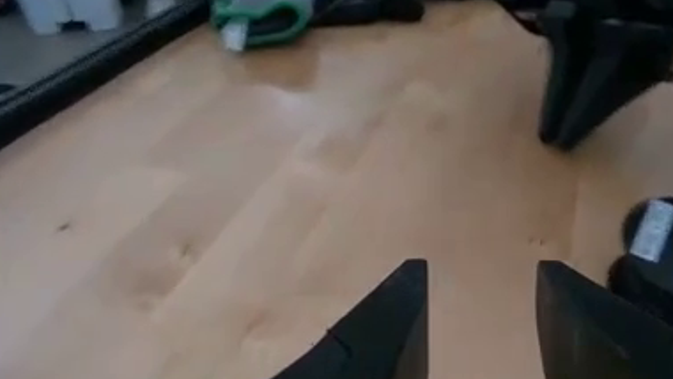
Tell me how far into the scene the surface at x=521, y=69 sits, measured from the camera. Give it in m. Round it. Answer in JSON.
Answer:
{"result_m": 0.43}
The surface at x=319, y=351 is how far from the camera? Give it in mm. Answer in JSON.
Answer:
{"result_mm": 71}
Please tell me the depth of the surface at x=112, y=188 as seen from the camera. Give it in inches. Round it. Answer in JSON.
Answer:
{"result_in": 14}
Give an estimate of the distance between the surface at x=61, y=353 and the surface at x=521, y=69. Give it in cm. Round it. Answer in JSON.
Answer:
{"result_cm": 35}
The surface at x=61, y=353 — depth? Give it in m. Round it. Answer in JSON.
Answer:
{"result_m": 0.25}
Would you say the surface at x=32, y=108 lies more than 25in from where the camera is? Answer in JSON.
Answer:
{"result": false}
